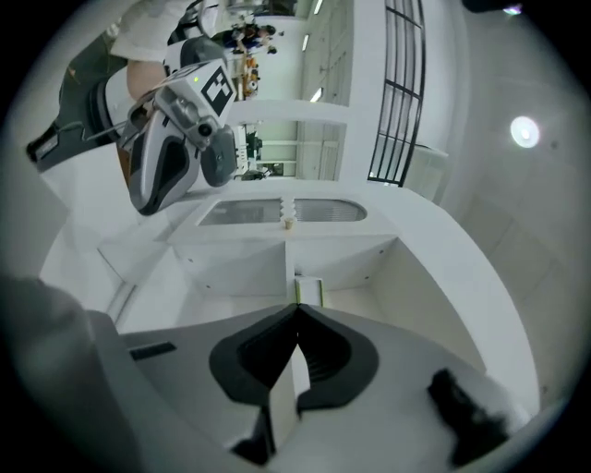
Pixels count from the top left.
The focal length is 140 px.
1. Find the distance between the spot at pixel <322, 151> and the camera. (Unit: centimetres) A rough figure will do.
The spot at pixel <322, 151> sits about 252 cm away.
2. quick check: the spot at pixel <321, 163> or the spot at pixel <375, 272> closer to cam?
That would be the spot at pixel <375, 272>.
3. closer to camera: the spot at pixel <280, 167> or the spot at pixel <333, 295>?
Pretty sure it's the spot at pixel <333, 295>.
